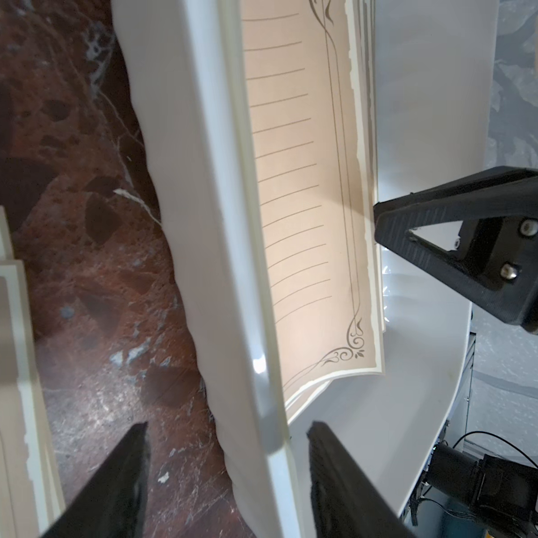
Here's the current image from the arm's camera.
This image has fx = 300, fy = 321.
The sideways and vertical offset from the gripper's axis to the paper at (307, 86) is 5 centimetres to the right and 10 centimetres up.
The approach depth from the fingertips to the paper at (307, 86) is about 14 centimetres.
